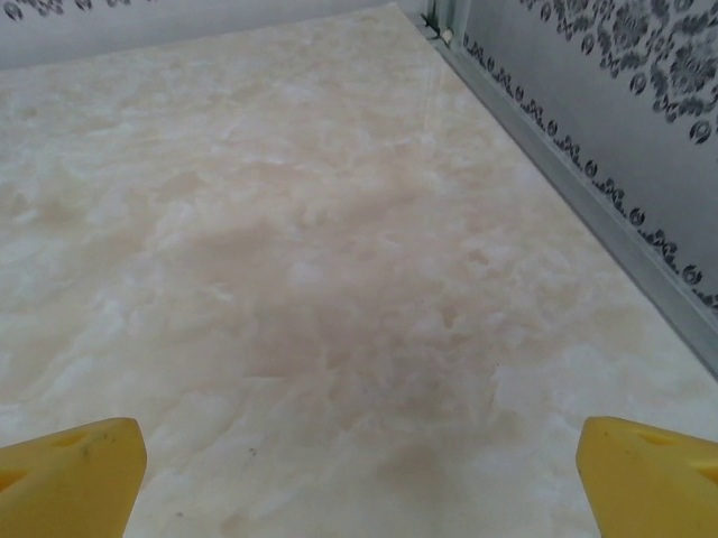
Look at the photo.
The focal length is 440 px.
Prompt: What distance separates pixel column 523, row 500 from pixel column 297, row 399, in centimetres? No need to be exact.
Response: 11

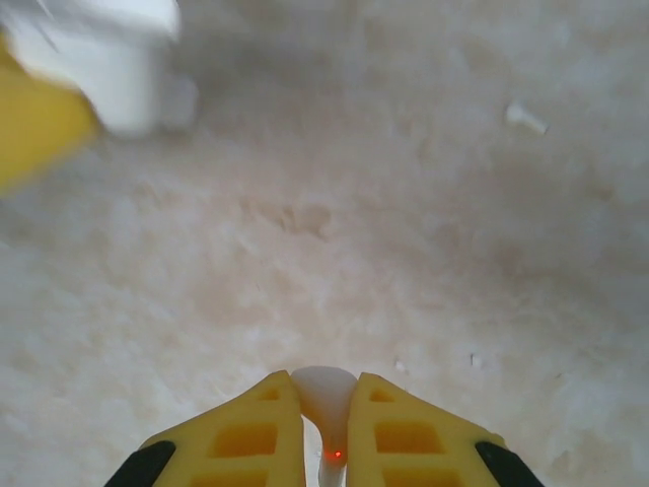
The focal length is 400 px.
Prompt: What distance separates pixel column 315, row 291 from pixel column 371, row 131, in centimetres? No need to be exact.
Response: 14

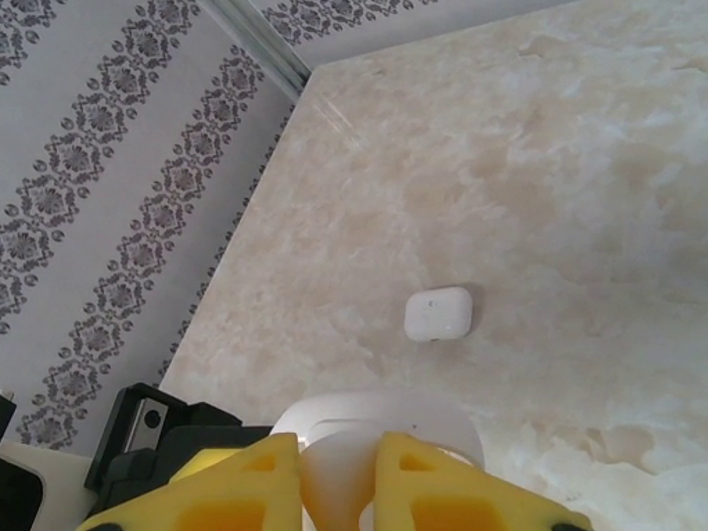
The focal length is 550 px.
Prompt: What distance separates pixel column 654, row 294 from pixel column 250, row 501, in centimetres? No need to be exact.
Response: 38

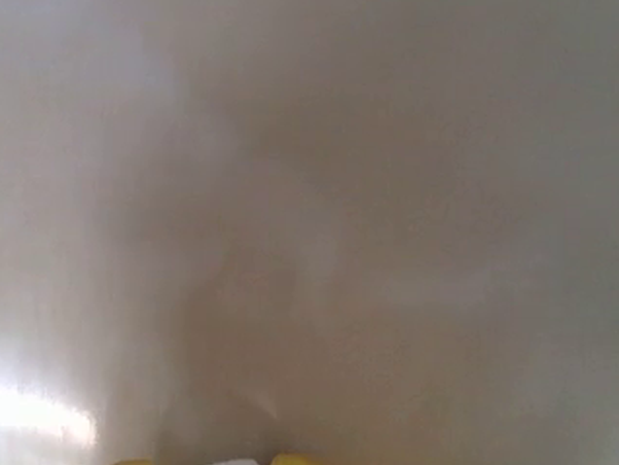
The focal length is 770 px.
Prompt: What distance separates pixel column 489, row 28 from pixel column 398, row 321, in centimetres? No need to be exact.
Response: 3

